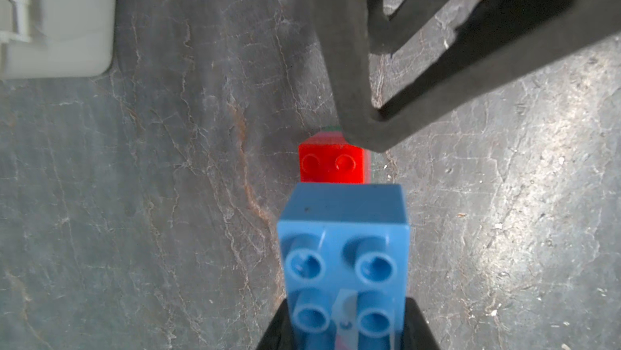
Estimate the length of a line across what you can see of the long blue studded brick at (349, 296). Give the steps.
True span ≈ 3.0 cm
Edge pixels: (287, 295), (405, 298)
Apparent span = √((405 − 287)² + (298 − 295)²) = 118 px
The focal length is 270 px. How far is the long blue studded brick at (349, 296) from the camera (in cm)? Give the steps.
Depth = focal length × true span / apparent span = 270 × 3.0 / 118 = 6.9 cm
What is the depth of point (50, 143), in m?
0.22
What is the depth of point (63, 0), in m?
0.15
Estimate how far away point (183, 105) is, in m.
0.20
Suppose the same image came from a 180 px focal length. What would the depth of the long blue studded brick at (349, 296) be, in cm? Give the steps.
Depth = focal length × true span / apparent span = 180 × 3.0 / 118 = 4.6 cm
